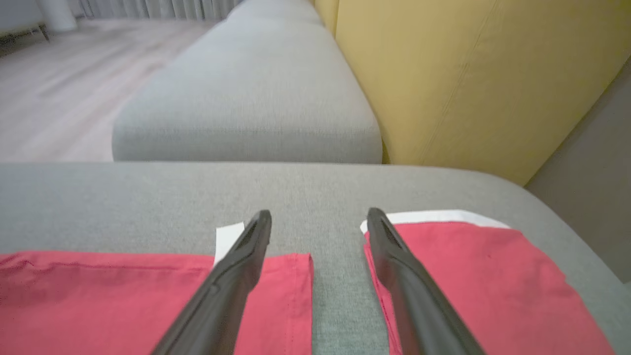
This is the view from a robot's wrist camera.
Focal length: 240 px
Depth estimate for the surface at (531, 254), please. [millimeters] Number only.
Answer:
203
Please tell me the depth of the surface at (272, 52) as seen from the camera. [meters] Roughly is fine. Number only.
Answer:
0.71
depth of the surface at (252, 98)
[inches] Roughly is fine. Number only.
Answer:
19
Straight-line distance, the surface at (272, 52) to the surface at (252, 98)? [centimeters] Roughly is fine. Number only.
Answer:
32
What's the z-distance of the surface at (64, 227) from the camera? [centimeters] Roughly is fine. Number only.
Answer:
22
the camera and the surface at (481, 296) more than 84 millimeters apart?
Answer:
Yes.
